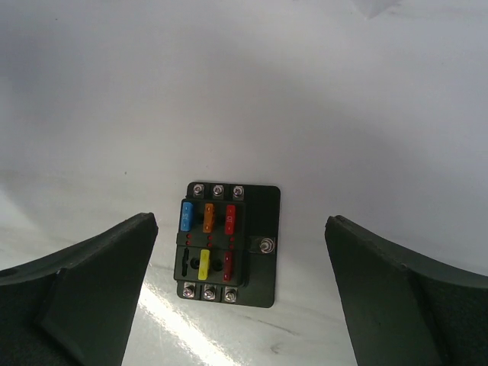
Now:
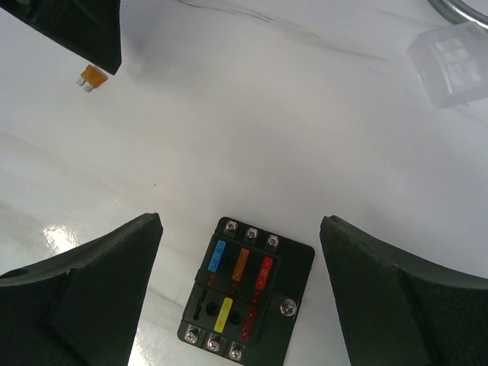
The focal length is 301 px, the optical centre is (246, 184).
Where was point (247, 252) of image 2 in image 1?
[211, 205]
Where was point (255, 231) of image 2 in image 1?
[220, 187]
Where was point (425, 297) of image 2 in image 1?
on the gripper
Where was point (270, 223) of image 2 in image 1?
[233, 176]
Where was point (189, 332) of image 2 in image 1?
[185, 288]
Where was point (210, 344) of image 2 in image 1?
[205, 294]
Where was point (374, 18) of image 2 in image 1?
out of view
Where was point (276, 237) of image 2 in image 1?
[241, 187]
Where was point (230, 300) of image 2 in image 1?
[207, 251]
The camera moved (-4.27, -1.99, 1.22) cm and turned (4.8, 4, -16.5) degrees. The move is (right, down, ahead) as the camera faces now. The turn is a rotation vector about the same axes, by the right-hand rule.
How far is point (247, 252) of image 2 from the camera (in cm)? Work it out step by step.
In image 1: (211, 205)
Lens distortion: small
Corrected for the turn = (211, 205) rotated by (-4.8, -4, 16.5) degrees = (181, 216)
Shift in x = 181 − 247 = -66 px
Pixels from centre = 181 − 246 = -65 px
Depth = (focal length × move right − pixels from centre × move ahead) ÷ shift = (301 × (-4.27) − (-65) × 1.22) ÷ (-66) = (-1285.27 − (-79.3)) ÷ (-66) = -1205.97 ÷ (-66) = 18.3 cm
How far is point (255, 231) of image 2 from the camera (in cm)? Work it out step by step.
In image 1: (220, 187)
Lens distortion: small
Corrected for the turn = (220, 187) rotated by (-4.8, -4, 16.5) degrees = (195, 201)
Shift in x = 195 − 255 = -60 px
Pixels from centre = 195 − 246 = -51 px
Depth = (focal length × move right − pixels from centre × move ahead) ÷ shift = (301 × (-4.27) − (-51) × 1.22) ÷ (-60) = (-1285.27 − (-62.22)) ÷ (-60) = -1223.05 ÷ (-60) = 20.4 cm
